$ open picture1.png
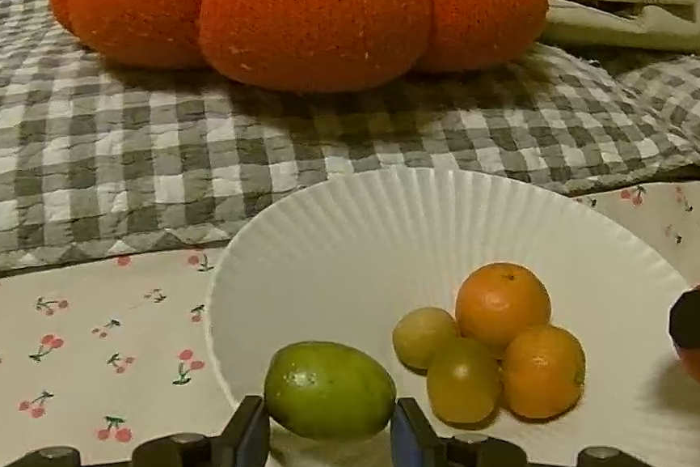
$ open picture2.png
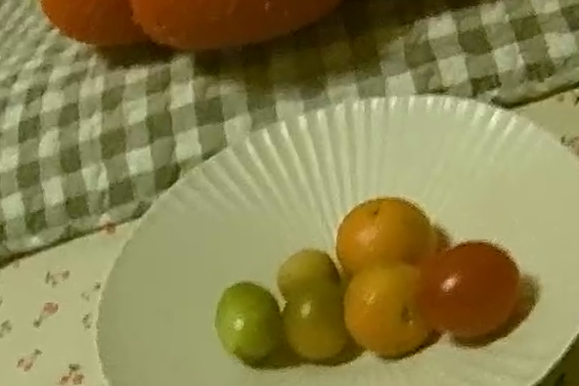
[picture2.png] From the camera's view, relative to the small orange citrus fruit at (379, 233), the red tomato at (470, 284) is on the right.
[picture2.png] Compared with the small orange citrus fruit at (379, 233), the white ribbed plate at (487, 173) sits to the right in the photo.
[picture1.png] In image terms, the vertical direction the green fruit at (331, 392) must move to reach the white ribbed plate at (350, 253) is up.
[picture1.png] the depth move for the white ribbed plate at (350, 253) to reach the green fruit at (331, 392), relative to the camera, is closer
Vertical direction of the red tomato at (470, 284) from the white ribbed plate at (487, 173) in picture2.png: down
